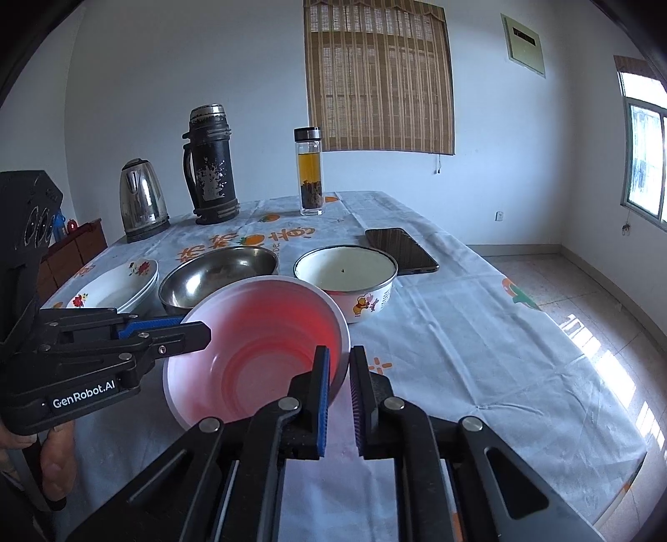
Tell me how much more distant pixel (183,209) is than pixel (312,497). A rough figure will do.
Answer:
about 1649 mm
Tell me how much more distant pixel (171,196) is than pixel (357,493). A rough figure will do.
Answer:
about 1575 mm
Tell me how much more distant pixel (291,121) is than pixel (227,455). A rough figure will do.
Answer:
about 1485 mm
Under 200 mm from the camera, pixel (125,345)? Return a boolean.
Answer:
true
